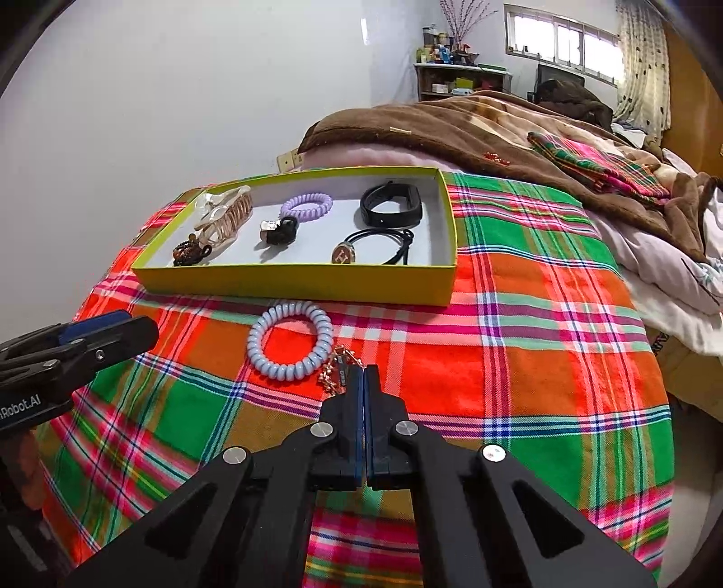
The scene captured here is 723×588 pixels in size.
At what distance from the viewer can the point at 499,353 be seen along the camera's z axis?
0.14 metres

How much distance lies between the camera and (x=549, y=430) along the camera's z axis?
10.6 centimetres

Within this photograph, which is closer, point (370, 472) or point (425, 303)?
point (370, 472)

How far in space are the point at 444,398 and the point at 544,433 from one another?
0.06m

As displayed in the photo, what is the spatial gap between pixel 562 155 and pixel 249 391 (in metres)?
0.70

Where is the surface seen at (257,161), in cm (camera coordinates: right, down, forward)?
(-43.1, -60.4, 101.5)

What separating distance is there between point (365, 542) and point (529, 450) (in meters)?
0.09

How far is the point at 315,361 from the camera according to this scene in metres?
0.15

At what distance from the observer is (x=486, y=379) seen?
0.13m

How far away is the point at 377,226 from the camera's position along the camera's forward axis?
23.0 centimetres

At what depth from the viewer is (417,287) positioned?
161 millimetres

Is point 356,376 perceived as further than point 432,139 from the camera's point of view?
No

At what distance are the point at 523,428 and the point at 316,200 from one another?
10.73 inches

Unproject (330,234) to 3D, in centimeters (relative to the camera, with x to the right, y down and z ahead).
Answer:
(-2.5, -5.9, 23.4)

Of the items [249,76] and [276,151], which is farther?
[276,151]

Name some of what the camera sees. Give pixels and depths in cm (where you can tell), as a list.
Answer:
- gold chain clip (335, 369)
- yellow-green tray (298, 283): 17.3 cm
- pale blue coil tie (289, 342)

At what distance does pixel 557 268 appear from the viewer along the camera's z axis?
7.17 inches

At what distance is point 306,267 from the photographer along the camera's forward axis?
0.16 meters
